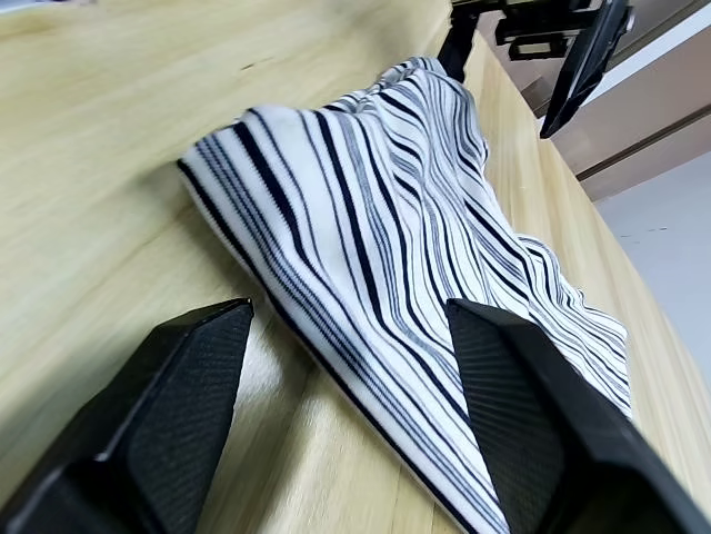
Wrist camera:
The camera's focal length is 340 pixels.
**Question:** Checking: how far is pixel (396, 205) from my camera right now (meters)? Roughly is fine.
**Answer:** It's roughly 0.16 meters from the lens.

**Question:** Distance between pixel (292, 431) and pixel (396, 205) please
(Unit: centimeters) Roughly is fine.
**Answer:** Just about 11 centimeters.

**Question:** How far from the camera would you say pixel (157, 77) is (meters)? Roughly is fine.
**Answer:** Roughly 0.12 meters.

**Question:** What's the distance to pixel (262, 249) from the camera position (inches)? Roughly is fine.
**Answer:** Roughly 4 inches from the viewpoint.

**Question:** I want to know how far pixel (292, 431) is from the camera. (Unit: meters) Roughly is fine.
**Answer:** 0.10 meters from the camera.

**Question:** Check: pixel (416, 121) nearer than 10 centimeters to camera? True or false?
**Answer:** False

